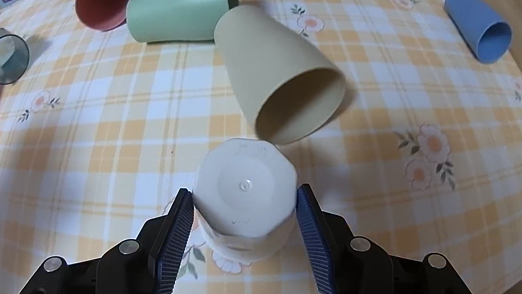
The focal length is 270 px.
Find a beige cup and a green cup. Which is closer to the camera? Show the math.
Beige cup: at (265, 53), depth ≈ 16.5 cm
Green cup: at (186, 8), depth ≈ 21.6 cm
Compare the depths: 16.5 < 21.6
Answer: beige cup
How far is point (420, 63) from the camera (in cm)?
23.9
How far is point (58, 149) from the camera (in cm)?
21.2
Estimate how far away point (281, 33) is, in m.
0.175
